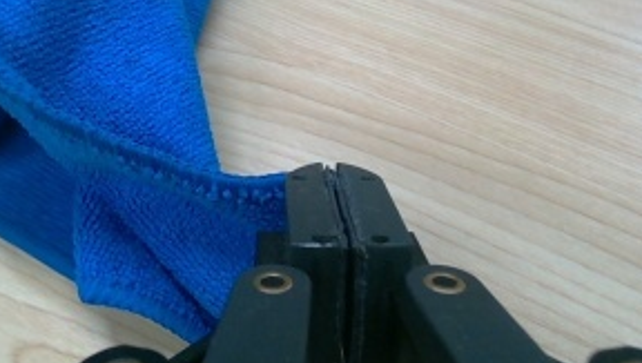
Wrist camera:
Is the surface at (217, 230) set back farther from the camera than the surface at (304, 128)?
Answer:
no
Give me the range from the camera to the surface at (141, 308).
Answer:
approximately 107 millimeters
Work out how far the surface at (210, 201) is from the camera's viewpoint.
Answer:
approximately 121 millimeters
What's the camera's distance to the surface at (565, 192)?
Answer:
approximately 156 millimeters
How far is the surface at (210, 201) away from the surface at (217, 230)?
Answer:
approximately 9 millimeters
Looking at this photo, is the surface at (101, 217) farther from the camera than the surface at (451, 288)?
Answer:
yes
Find the distance between the surface at (565, 192) and the surface at (141, 308).
Answer:
approximately 128 millimeters
Measure how far the surface at (451, 288) and the surface at (101, 217) are from each other.
Answer:
approximately 95 millimeters
